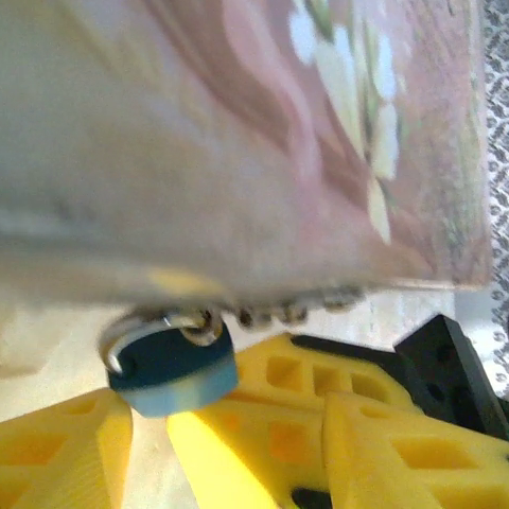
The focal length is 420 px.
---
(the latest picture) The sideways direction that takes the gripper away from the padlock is right.
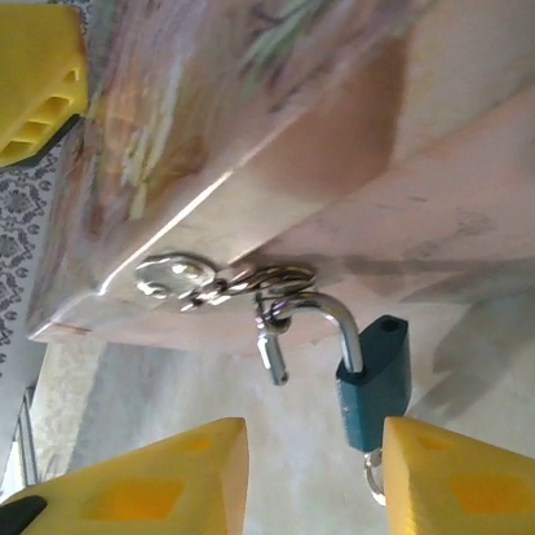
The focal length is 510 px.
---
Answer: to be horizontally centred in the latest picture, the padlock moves left.
